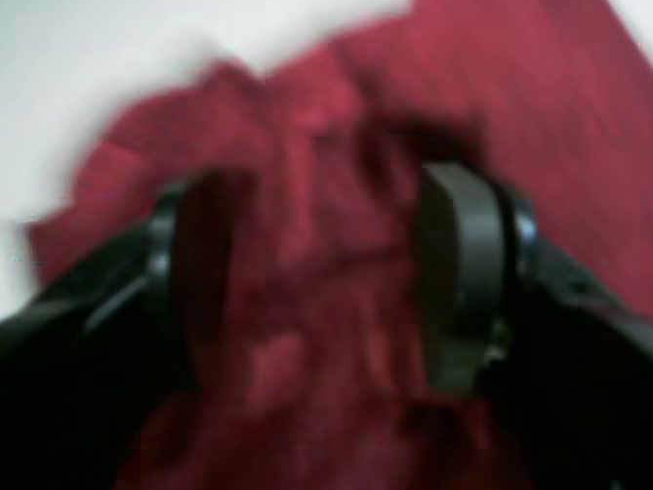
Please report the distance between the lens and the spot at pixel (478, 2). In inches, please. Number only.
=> 5.9
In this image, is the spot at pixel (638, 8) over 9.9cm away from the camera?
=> Yes.
